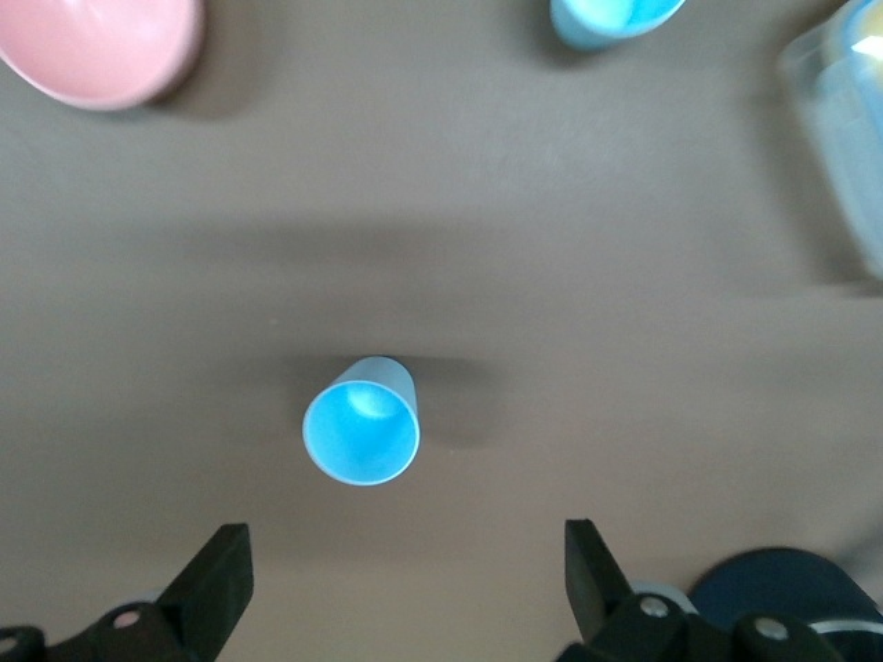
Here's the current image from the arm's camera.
Gripper-frame vertical error to the pink bowl seen at x=97, y=54?
[A] down 0.23 m
[B] up 0.23 m
=> [B] up 0.23 m
How far are the gripper fingertips from the sky-blue cup seen at x=360, y=424?
[A] 0.28 m
[B] 0.81 m
[C] 0.56 m
[D] 0.39 m
=> [A] 0.28 m
If the gripper moves 0.1 m in the direction it points, is it still short of the pink bowl seen at x=97, y=54, or not?
[A] Yes
[B] No
=> [A] Yes
Before grasping the pink bowl seen at x=97, y=54, does the gripper need to go left?
[A] No
[B] Yes
=> [B] Yes
